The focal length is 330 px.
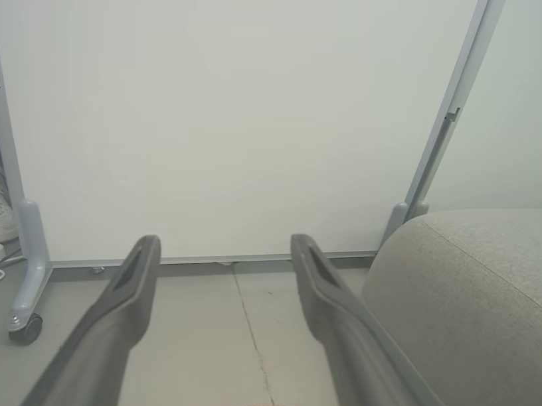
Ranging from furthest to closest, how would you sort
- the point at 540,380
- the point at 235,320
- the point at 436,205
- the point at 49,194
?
the point at 436,205
the point at 235,320
the point at 49,194
the point at 540,380

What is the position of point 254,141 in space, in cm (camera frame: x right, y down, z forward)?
(-3.6, -13.3, 71.2)

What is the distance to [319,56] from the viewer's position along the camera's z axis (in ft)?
2.193

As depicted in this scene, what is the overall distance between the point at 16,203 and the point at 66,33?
0.352m

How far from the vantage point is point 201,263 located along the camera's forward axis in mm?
907

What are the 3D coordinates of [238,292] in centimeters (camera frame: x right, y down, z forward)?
(-8.3, 22.7, 83.0)

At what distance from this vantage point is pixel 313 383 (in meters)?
0.641

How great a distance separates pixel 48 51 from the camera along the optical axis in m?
0.498

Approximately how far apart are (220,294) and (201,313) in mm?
77

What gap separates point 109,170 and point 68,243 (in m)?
0.205

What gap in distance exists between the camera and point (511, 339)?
0.434m

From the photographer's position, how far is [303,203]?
33.08 inches

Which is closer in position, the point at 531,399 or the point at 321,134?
the point at 531,399

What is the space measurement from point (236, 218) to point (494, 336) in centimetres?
52.6

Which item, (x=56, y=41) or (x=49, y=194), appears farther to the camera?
(x=49, y=194)

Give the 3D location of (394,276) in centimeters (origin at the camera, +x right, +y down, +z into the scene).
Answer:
(22.2, 13.4, 62.7)

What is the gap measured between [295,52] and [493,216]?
1.538 ft

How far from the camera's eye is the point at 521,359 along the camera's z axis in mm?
420

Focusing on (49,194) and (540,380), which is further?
(49,194)

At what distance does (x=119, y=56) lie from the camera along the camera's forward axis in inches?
21.27

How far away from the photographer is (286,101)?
69.0 cm

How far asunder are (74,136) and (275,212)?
1.585 ft

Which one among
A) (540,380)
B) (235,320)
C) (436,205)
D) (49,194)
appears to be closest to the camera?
(540,380)
